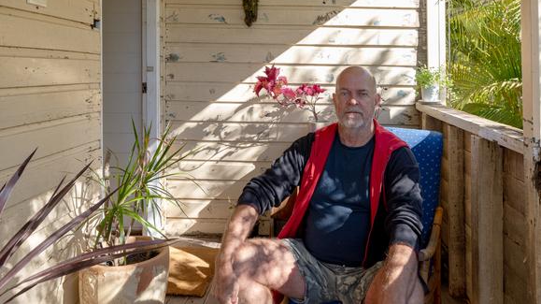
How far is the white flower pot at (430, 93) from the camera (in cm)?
331.2
